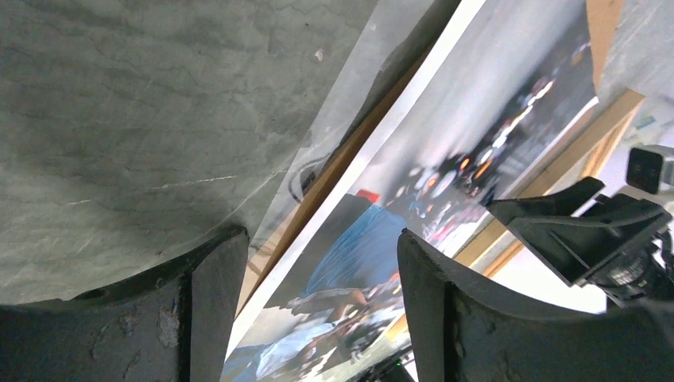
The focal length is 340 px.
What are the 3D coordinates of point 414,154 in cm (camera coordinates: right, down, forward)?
(4.3, -2.1, 18.9)

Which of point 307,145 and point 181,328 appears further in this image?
point 307,145

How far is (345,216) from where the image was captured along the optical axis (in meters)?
0.187

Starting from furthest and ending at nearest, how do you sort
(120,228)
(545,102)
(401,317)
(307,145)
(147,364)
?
(401,317) > (545,102) > (307,145) > (120,228) > (147,364)

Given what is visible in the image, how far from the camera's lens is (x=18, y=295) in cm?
10.6

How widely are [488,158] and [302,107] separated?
0.193m

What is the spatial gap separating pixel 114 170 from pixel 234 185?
4.1 centimetres

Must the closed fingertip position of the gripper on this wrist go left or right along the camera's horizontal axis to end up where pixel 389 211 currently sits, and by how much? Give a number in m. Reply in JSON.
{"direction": "right", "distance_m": 0.040}

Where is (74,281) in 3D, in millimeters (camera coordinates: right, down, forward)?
(-89, 30, 115)

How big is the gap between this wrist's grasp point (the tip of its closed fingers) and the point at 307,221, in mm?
22

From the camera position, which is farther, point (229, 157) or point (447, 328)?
point (229, 157)

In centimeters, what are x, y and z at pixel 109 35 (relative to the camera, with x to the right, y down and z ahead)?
(-5.1, -3.6, 7.7)

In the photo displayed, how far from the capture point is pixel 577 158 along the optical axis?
0.419 m

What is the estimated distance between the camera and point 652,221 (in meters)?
0.287

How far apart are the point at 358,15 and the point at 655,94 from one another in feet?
2.231

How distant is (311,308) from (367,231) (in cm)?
7.9

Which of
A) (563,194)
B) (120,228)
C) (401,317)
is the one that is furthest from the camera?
(401,317)

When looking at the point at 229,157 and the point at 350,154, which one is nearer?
the point at 229,157

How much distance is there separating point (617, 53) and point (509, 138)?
14.4cm

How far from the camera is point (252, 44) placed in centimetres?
9.8

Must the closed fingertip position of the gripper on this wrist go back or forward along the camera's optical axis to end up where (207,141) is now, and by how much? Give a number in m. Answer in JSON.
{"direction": "back", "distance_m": 0.039}

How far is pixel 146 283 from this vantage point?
8.3cm

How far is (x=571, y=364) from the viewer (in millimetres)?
44

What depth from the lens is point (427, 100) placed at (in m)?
0.159

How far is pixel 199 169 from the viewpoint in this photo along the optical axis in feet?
0.381

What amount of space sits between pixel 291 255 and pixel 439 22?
0.128m

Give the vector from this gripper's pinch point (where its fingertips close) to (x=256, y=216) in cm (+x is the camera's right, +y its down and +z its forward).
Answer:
(-2.9, -0.7, 0.1)
